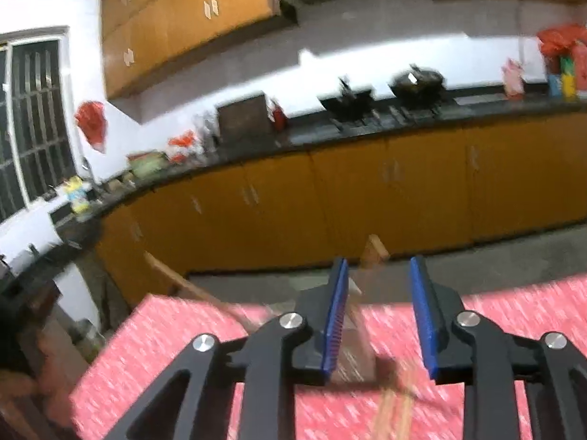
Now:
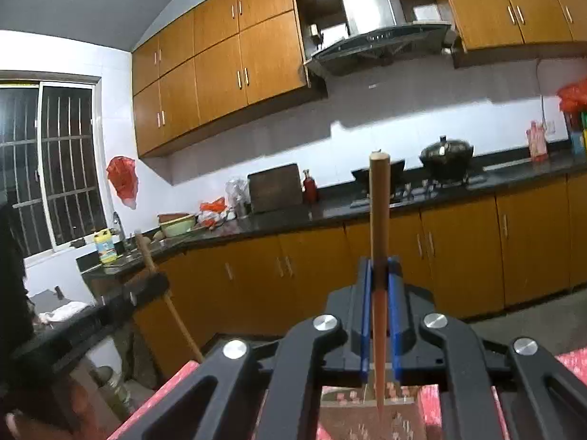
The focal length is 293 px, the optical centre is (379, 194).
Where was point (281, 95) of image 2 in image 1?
[250, 24]
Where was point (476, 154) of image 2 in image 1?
[449, 87]
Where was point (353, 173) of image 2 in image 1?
[321, 100]
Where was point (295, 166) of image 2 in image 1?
[264, 95]
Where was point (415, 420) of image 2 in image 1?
[358, 349]
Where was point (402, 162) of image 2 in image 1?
[371, 90]
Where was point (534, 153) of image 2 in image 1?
[509, 90]
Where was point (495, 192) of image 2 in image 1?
[464, 123]
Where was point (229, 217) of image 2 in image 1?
[198, 151]
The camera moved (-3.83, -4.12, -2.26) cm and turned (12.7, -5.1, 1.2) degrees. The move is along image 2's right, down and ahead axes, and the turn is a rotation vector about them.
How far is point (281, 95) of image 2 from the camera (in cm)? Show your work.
Same point in image 1: (250, 24)
Lens distortion: too large to triangulate
Depth by eye ≈ 160.5 cm
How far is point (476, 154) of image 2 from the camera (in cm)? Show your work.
Same point in image 1: (449, 87)
Lens distortion: too large to triangulate
Depth by eye ≈ 187.0 cm
